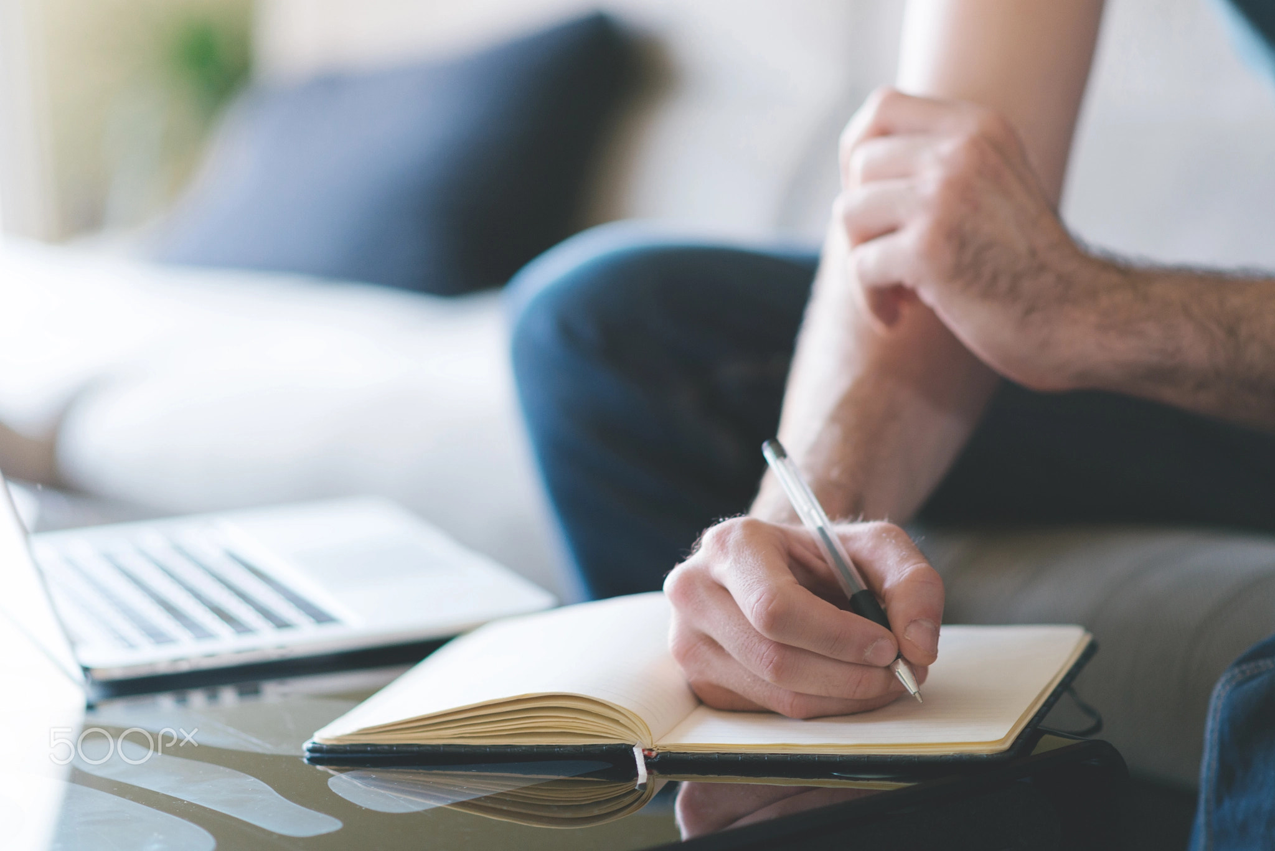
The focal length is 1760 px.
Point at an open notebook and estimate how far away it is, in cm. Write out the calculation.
Position in the image: (663, 714)
Opposite edges: (306, 746), (1065, 683)
Size in pixels = sqrt((1065 - 306)^2 + (746 - 683)^2) = 762 px
Physical size: about 26.5 cm
Distance from the camera = focal length * physical size / size in pixels = 1760 * 26.5 / 762 = 61.2 cm
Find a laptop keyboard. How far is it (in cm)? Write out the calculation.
Position in the image: (170, 591)
Opposite edges: (47, 578), (338, 619)
Size in pixels = sqrt((338 - 47)^2 + (619 - 578)^2) = 294 px
Physical size: about 14.1 cm
Distance from the camera = focal length * physical size / size in pixels = 1760 * 14.1 / 294 = 84.4 cm
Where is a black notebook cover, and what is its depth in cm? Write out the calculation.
Position in the image: (694, 762)
Opposite edges: (311, 762), (1031, 742)
Size in pixels = sqrt((1031 - 311)^2 + (762 - 742)^2) = 720 px
Physical size: about 24.1 cm
Distance from the camera = focal length * physical size / size in pixels = 1760 * 24.1 / 720 = 58.9 cm
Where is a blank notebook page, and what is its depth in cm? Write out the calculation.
Position in the image: (944, 721)
Opposite edges: (660, 748), (1085, 645)
Size in pixels = sqrt((1085 - 660)^2 + (748 - 645)^2) = 437 px
Physical size: about 15.0 cm
Distance from the camera = focal length * physical size / size in pixels = 1760 * 15.0 / 437 = 60.4 cm
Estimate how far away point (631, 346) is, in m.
1.033
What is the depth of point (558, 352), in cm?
104.0
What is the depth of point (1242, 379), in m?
0.789
